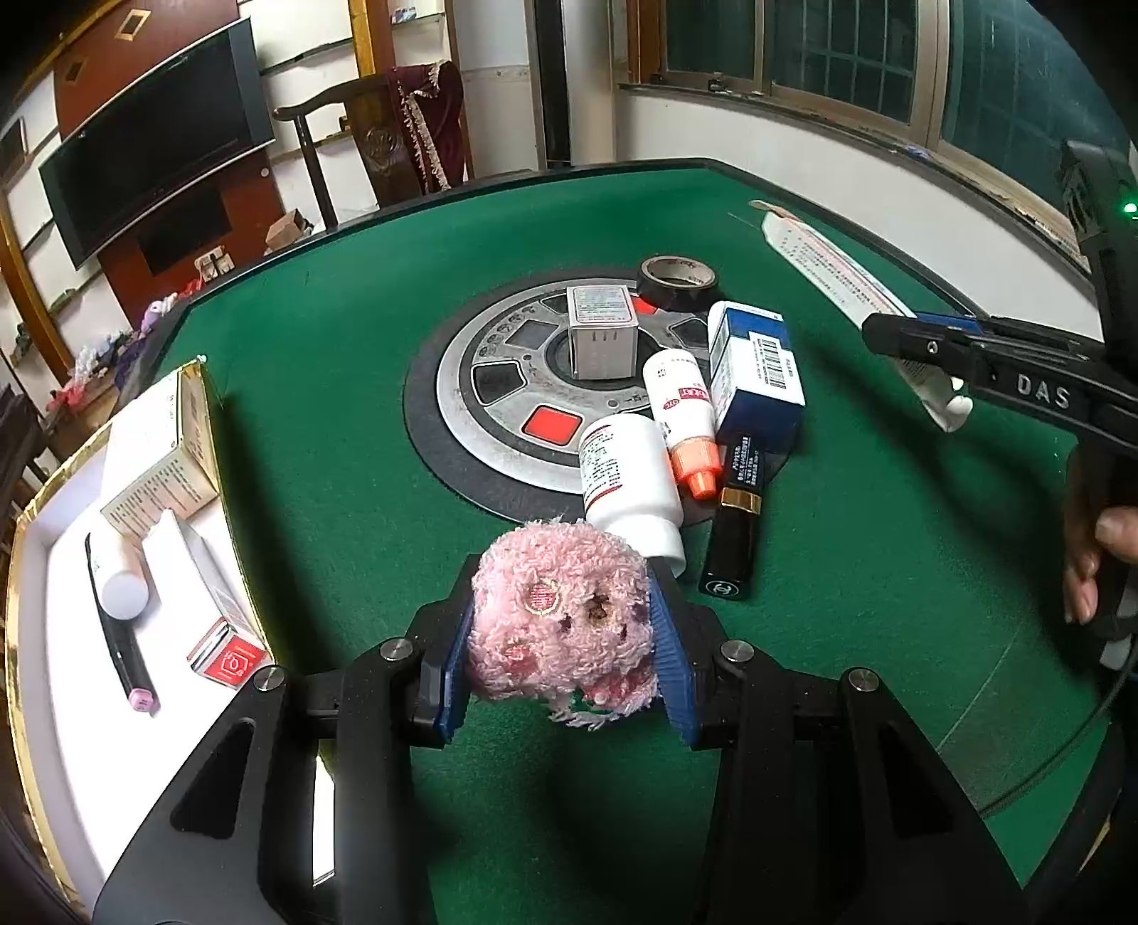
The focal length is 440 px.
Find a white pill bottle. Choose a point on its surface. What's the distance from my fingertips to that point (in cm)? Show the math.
Where the fingertips would meet: at (563, 580), depth ≈ 13.1 cm
White pill bottle: at (626, 484), depth ≈ 14.7 cm
Ahead = object depth − fingertip depth = 14.7 − 13.1 = 1.6 cm
Right of the fingertips ≈ 2.1 cm
Down from the fingertips ≈ -2.9 cm
Total distance = √(ahead² + right² + down²) = √(1.6² + 2.1² + (-2.9)²) = 3.9 cm
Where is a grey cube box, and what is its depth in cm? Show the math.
Location: (601, 330)
Opposite edges: (569, 334), (638, 330)
Apparent size = √((638 − 569)² + (334 − 330)²) = 69 px
Physical size ≈ 3.4 cm
Distance = focal length × physical size ÷ apparent size = 440 × 3.4 ÷ 69 = 21.7 cm
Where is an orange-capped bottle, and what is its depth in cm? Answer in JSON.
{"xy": [687, 421], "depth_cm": 17.9}
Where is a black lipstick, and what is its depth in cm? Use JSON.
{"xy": [736, 526], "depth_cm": 15.4}
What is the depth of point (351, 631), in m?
0.151
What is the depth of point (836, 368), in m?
0.234
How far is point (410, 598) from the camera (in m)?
0.161
